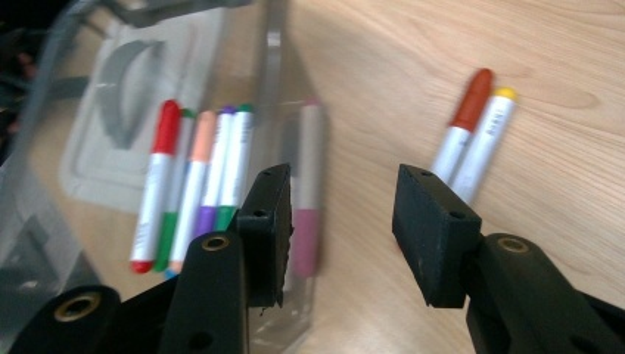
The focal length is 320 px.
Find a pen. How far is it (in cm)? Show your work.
Location: (164, 149)
Opposite edges: (139, 272), (172, 100)
Span in pixels = √((172 - 139)² + (272 - 100)²) = 175 px
Physical span ≈ 13.8 cm
Distance = focal length × physical span / span in pixels = 320 × 13.8 / 175 = 25.2 cm
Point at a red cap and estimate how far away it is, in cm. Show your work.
Location: (168, 129)
Opposite edges: (163, 153), (173, 101)
Span in pixels = √((173 - 163)² + (153 - 101)²) = 53 px
Physical span ≈ 4.4 cm
Distance = focal length × physical span / span in pixels = 320 × 4.4 / 53 = 26.6 cm
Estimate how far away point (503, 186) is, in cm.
20.7
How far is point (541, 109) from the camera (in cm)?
21.0
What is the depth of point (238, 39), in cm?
31.8
